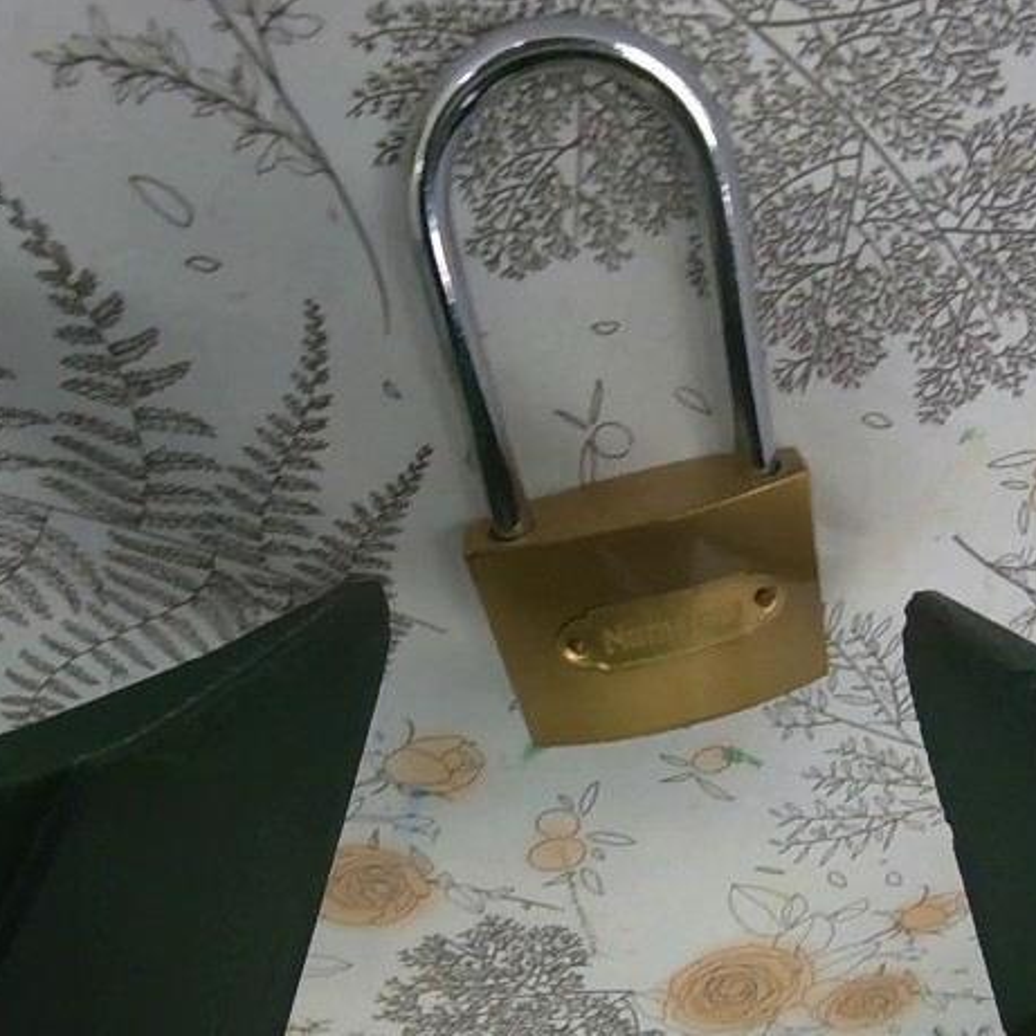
What's the end-to-end length of the brass padlock at (650,596)?
A: 11.4 cm
B: 18.9 cm
Answer: A
Width across the brass padlock at (650,596), please.
A: 9.2 cm
B: 17.9 cm
C: 4.7 cm
Answer: C
From where this photo was taken, how far away is the polished chrome shackle at (540,41)?
A: 7.6 cm
B: 11.5 cm
Answer: B
